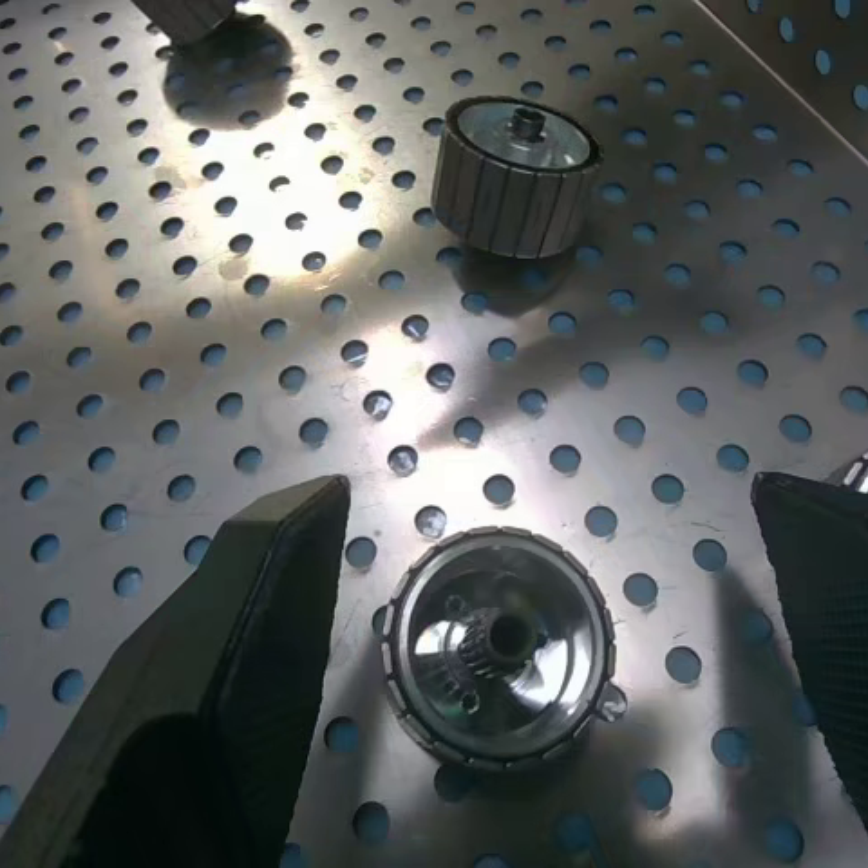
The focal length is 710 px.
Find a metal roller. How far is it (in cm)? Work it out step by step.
Position in the image: (516, 172)
Edges: (438, 155), (587, 200)
Apparent size = √((587 − 438)² + (200 − 155)²) = 156 px
Real size ≈ 3.3 cm
Depth = focal length × real size / apparent size = 710 × 3.3 / 156 = 15.0 cm
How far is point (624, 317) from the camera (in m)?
0.156
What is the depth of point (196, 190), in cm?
18.6
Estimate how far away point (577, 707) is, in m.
0.109
